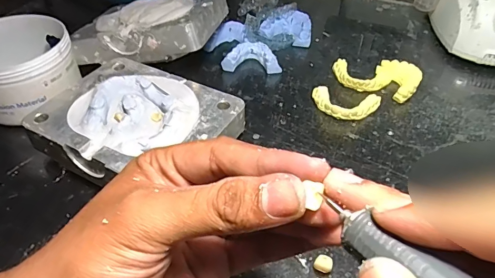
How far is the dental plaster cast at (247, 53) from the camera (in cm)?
41.5
